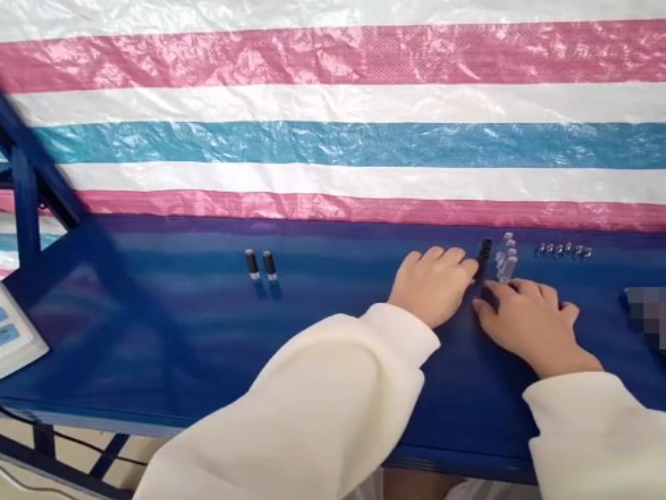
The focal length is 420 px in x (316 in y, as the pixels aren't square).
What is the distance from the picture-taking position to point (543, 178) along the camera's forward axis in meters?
0.545

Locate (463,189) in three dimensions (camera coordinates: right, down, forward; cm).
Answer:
(17.5, -10.8, 56.5)

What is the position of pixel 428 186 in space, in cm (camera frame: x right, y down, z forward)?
(13.0, -11.3, 56.8)

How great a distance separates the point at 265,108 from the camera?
53.0 centimetres

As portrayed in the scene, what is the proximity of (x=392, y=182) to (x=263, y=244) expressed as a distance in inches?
9.86

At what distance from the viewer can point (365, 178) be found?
572 millimetres

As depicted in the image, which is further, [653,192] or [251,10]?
[653,192]

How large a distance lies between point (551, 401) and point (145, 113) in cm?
61.3

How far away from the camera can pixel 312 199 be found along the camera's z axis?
614 millimetres

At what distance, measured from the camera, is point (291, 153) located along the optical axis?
569 millimetres

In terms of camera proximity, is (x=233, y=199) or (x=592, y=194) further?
(x=233, y=199)

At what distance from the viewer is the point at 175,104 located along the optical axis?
540 mm

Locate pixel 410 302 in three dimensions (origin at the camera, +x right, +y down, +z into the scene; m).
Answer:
(0.070, 0.062, 0.380)

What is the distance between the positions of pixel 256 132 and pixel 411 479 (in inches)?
34.87

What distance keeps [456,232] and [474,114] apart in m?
0.219

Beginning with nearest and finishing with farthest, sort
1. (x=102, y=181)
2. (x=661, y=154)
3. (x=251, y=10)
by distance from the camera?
1. (x=251, y=10)
2. (x=661, y=154)
3. (x=102, y=181)

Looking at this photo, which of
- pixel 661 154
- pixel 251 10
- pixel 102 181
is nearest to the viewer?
pixel 251 10

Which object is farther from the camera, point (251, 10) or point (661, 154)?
point (661, 154)

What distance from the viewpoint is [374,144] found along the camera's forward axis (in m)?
0.538

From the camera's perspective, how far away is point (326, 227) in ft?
2.137

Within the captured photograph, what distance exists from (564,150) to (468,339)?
1.095ft

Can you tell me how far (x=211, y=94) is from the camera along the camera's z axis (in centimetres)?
52.5

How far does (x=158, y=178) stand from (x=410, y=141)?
37.4cm
